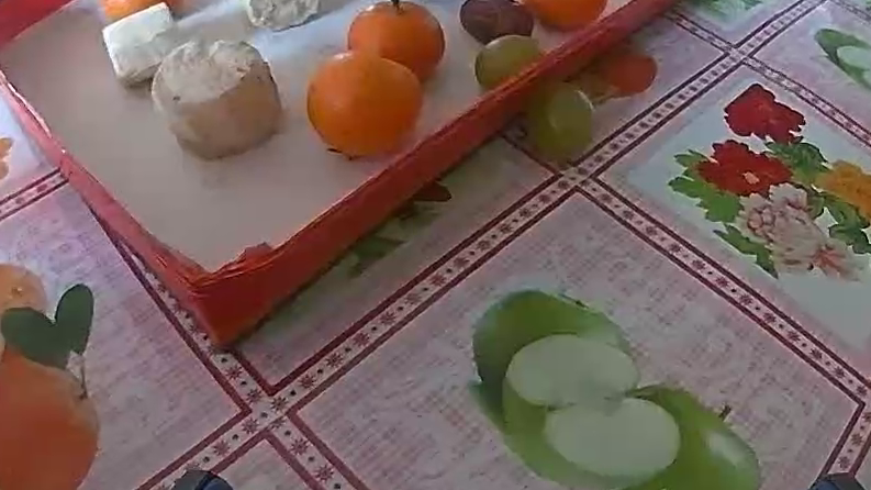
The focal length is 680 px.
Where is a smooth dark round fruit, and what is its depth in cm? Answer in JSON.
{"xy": [491, 13], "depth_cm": 24.4}
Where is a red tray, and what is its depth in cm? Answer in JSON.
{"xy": [234, 296], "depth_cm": 15.1}
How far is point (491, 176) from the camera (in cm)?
21.7
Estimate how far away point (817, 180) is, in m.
0.240
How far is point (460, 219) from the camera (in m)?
0.204
